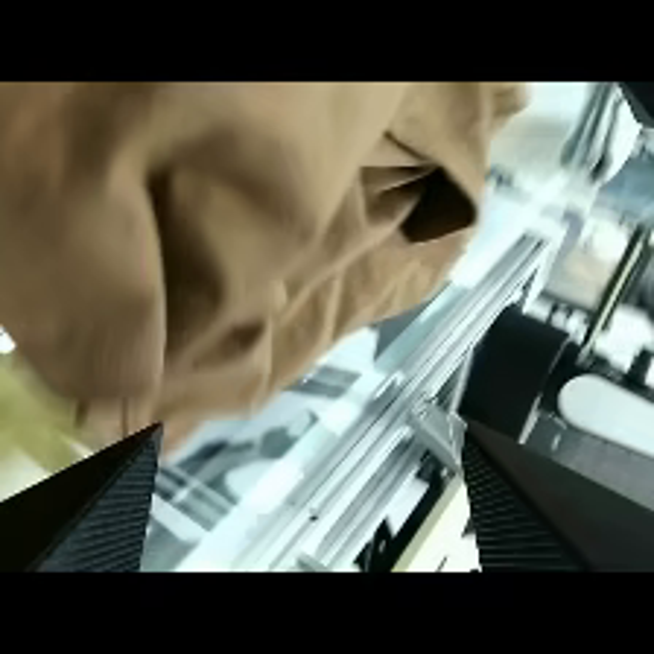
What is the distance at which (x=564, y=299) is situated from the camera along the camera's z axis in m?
3.13

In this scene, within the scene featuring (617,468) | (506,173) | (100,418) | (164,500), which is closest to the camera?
(100,418)

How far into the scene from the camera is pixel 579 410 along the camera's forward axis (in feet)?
2.11

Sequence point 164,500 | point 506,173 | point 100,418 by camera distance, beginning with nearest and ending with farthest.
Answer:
point 100,418, point 164,500, point 506,173

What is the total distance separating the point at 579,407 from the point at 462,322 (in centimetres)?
13.1

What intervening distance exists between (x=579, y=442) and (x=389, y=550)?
106.5 cm

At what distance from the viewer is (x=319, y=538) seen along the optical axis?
500mm

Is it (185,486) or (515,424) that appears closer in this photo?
(185,486)

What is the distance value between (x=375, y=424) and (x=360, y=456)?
0.03 metres

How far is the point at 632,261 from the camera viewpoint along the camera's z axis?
2.60 metres

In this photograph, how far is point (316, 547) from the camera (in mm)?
493

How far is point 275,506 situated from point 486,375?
0.33 metres

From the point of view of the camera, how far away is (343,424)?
49.0 cm

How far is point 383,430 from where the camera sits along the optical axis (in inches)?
22.10

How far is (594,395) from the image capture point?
639mm

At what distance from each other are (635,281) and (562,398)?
2609 millimetres

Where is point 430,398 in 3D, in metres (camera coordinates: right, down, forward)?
(0.107, 0.052, 0.598)

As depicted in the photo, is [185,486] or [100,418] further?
[185,486]

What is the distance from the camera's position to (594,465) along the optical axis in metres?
1.77

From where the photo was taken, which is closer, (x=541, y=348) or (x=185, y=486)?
(x=185, y=486)

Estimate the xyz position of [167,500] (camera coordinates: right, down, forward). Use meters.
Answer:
(-0.064, 0.077, 0.331)

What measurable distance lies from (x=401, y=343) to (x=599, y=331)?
267.1 cm

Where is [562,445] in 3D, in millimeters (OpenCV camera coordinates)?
(659, 275, 1794)
